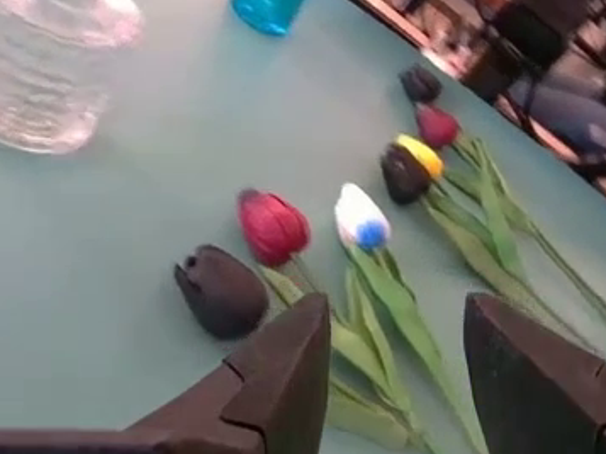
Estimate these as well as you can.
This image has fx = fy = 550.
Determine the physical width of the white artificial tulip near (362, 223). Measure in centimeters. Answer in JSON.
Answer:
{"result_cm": 3.0}
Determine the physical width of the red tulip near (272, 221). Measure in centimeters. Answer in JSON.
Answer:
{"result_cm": 3.2}
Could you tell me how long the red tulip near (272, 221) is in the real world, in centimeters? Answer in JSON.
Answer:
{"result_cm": 4.6}
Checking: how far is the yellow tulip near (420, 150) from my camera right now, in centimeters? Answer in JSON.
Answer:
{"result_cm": 44.5}
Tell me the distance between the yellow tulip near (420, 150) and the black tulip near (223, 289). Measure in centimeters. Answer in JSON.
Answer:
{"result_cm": 24.4}
